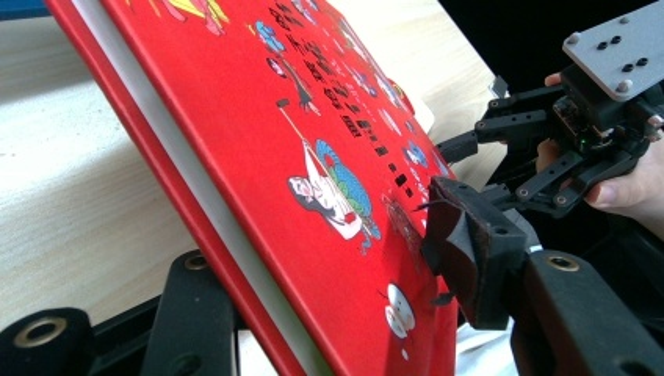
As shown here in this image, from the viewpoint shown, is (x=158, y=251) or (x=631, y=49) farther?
(x=631, y=49)

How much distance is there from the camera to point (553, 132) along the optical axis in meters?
0.25

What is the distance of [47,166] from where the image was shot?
0.14 meters

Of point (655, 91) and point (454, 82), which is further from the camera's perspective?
point (454, 82)

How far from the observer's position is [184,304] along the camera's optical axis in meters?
0.06

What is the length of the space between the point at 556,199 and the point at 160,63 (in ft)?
0.80

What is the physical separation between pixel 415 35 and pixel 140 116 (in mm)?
377

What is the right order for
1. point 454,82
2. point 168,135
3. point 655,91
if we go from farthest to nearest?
point 454,82, point 655,91, point 168,135

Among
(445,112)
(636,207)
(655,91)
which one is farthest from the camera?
(445,112)

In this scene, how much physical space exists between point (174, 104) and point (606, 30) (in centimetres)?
24.2

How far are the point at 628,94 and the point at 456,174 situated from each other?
0.15 meters

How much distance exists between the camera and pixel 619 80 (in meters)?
0.18

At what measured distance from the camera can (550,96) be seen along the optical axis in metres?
0.26

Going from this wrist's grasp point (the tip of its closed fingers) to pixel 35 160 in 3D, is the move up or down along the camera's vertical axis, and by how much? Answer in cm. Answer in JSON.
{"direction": "up", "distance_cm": 1.9}

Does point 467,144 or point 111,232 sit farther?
point 467,144

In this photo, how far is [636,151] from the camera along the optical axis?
0.21 meters

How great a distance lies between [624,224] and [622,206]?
0.311 ft

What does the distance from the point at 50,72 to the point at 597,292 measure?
22.0cm

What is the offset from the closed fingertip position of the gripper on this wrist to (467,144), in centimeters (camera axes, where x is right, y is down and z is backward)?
(9.9, -4.2, -15.8)

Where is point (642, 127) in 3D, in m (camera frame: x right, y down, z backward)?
(0.177, -0.034, -0.192)

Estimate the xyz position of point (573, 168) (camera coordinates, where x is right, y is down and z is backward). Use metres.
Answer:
(0.164, -0.013, -0.228)

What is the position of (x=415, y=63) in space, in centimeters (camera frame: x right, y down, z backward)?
(8.8, -13.0, -35.5)

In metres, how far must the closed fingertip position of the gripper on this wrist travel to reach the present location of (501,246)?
0.05

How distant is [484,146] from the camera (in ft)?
1.20

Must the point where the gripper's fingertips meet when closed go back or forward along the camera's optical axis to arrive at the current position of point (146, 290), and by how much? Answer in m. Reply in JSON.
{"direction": "forward", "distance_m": 0.033}

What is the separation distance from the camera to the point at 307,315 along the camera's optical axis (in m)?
0.06

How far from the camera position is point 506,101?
27.1 centimetres
